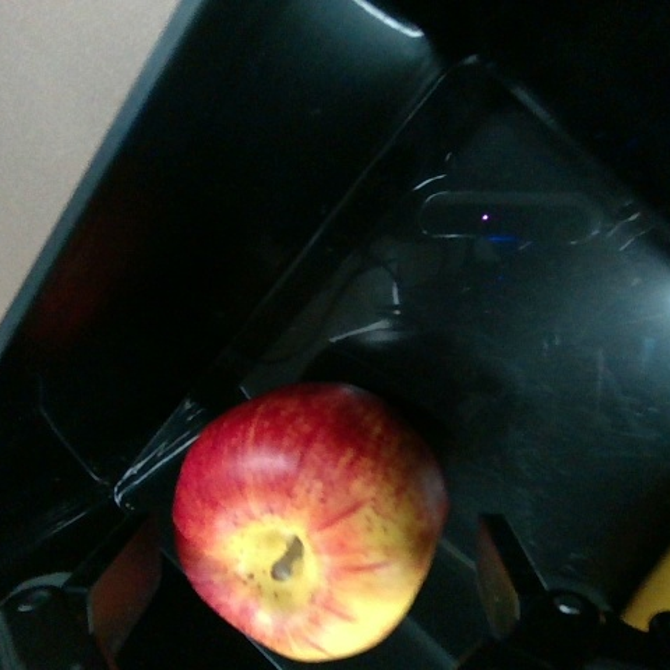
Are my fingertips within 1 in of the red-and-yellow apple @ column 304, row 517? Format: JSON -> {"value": false}
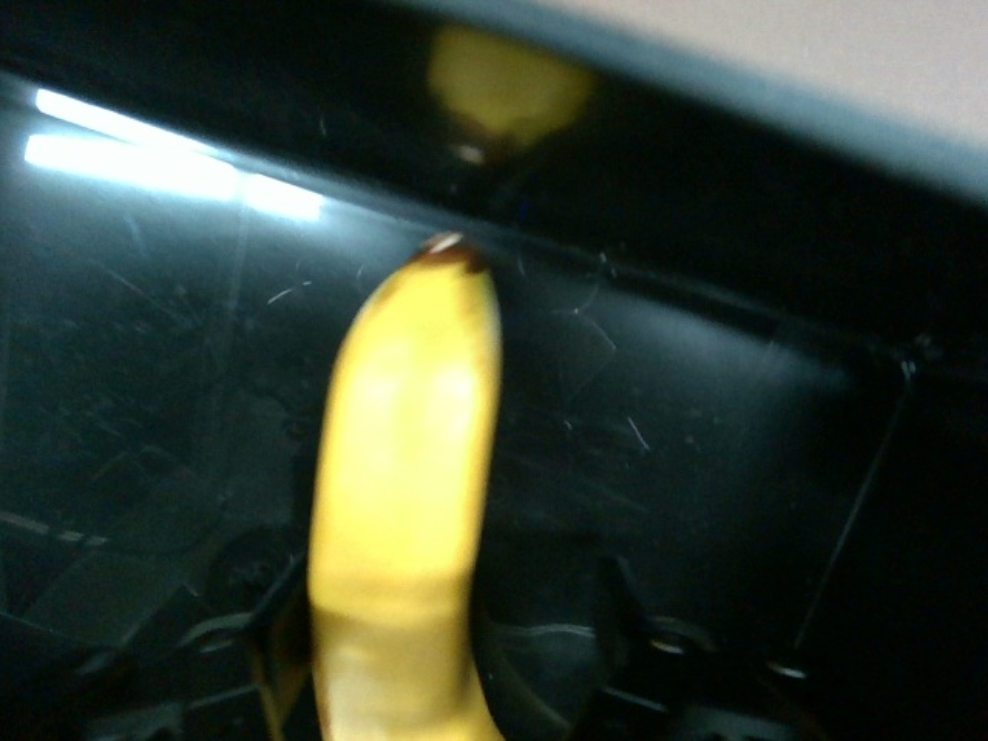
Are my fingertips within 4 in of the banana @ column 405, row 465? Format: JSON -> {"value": true}
